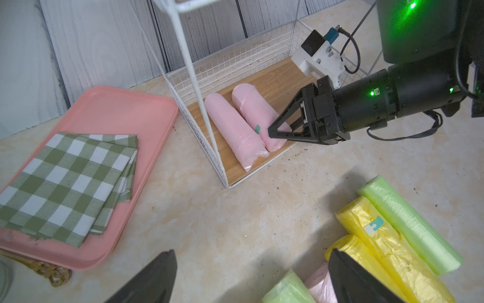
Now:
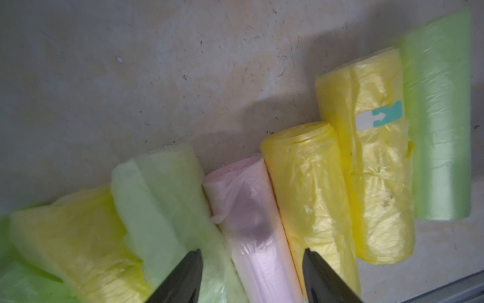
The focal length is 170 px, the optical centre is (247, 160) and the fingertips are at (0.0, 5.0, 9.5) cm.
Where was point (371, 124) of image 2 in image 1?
[373, 230]
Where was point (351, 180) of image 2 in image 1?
[382, 261]
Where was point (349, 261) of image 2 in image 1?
out of view
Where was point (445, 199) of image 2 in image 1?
[444, 253]
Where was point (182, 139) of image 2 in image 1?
[282, 267]
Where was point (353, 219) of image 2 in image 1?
[399, 286]
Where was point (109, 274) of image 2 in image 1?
out of view
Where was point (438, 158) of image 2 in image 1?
[419, 233]
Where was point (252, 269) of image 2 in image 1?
out of view
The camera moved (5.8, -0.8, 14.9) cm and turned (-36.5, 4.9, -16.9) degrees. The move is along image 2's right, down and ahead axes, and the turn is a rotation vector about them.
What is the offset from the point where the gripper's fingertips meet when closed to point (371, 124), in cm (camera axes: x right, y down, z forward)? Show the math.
In image 1: (373, 230)
Lens distortion: small, but non-square pixels can throw off triangulation
Estimated depth ≈ 9.9 cm
Right of the camera = (x − centre x) × depth / focal length = (371 − 247) × 9.9 / 170 = 7.2 cm
Down from the camera = (y − centre y) × depth / focal length = (124 − 160) × 9.9 / 170 = -2.1 cm
From the fingertips = (right, down, depth) − fingertips = (7.2, -2.1, 9.9) − (0.0, 5.0, 9.5) = (7.2, -7.1, 0.4) cm
If I closed now, would that point be between the fingertips? no
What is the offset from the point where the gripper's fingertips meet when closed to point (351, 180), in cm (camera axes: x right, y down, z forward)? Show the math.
In image 1: (382, 261)
Lens distortion: small, but non-square pixels can throw off triangulation
Estimated depth ≈ 11.2 cm
Right of the camera = (x − centre x) × depth / focal length = (351 − 247) × 11.2 / 170 = 6.9 cm
Down from the camera = (y − centre y) × depth / focal length = (180 − 160) × 11.2 / 170 = 1.3 cm
From the fingertips = (right, down, depth) − fingertips = (6.9, 1.3, 11.2) − (0.0, 5.0, 9.5) = (6.9, -3.7, 1.7) cm
If I closed now, would that point be between the fingertips? no
